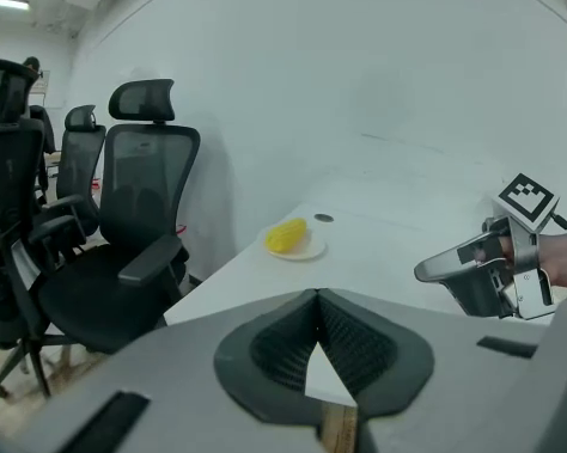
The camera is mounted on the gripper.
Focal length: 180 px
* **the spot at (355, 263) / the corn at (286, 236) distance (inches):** 7
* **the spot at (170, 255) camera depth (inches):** 21
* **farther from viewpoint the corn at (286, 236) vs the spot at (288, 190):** spot at (288, 190)
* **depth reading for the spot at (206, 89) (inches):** 30
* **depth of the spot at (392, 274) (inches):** 14
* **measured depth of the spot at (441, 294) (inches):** 11
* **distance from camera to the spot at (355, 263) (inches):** 15
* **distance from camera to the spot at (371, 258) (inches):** 16
